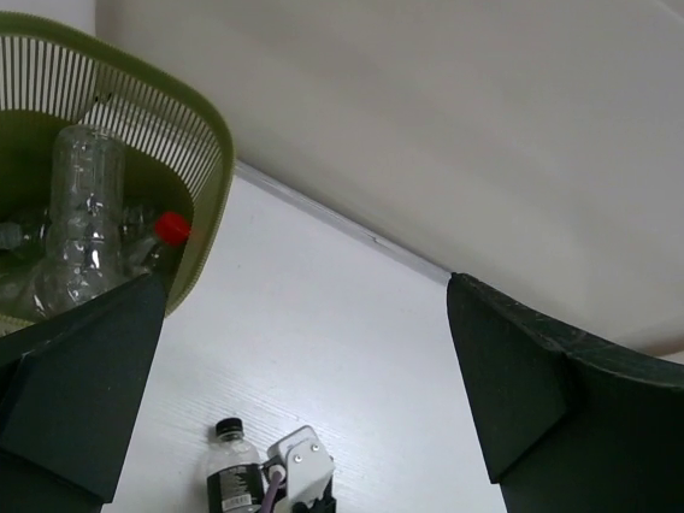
Q: Left or right: which direction should I push the red cap at pixel (172, 229) to close its gap with the photo's centre line?
Options: left | right
A: right
Q: Pulling the bottle at pixel (235, 479) to centre it in the picture: is the trailing edge its right or left side?
Options: right | left
A: left
